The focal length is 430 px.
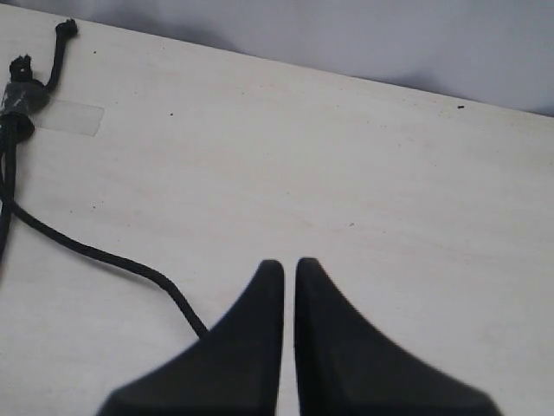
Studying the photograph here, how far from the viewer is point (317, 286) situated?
0.097 metres

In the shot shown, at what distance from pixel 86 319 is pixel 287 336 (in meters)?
0.136

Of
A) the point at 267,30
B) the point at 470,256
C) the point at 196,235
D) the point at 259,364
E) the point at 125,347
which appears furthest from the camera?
the point at 267,30

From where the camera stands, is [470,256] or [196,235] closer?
[196,235]

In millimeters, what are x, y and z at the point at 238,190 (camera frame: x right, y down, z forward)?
(-31, 0, 352)

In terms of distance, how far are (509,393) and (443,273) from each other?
91 millimetres

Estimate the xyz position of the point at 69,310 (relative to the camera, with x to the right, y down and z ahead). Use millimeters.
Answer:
(-138, 80, 288)

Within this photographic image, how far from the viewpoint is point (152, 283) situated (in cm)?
30.4

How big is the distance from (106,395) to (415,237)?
252 mm

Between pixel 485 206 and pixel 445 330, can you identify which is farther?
pixel 485 206

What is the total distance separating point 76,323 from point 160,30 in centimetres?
29.4

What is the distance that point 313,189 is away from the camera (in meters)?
0.363

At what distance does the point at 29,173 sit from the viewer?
1.096 feet

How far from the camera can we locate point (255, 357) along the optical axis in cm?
6.7

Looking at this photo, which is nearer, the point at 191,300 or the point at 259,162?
the point at 191,300

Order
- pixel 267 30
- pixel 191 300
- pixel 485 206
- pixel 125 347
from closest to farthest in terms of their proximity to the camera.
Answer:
pixel 125 347 < pixel 191 300 < pixel 485 206 < pixel 267 30

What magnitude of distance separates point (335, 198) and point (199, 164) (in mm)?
118

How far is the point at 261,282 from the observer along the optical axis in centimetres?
9.9

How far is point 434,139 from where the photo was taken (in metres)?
0.410

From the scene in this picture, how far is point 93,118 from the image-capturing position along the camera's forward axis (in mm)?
369

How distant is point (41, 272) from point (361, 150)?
0.274 meters

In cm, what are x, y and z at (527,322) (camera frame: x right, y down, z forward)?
(19.2, 10.1, 32.9)

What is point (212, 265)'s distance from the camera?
1.040 feet
